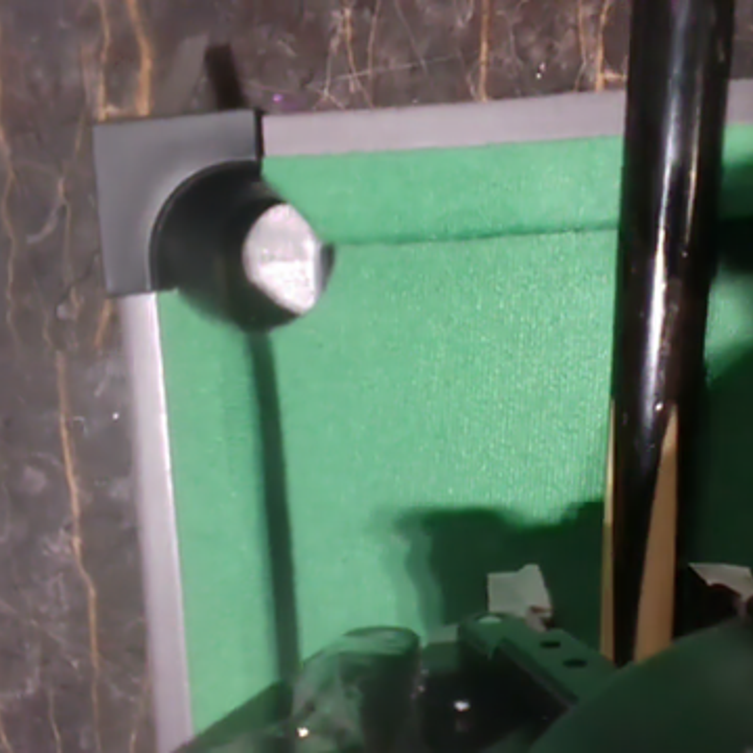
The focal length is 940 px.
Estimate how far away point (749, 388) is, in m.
0.216
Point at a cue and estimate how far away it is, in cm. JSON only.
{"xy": [668, 80], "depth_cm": 17.9}
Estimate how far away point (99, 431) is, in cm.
29.0
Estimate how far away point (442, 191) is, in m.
0.205
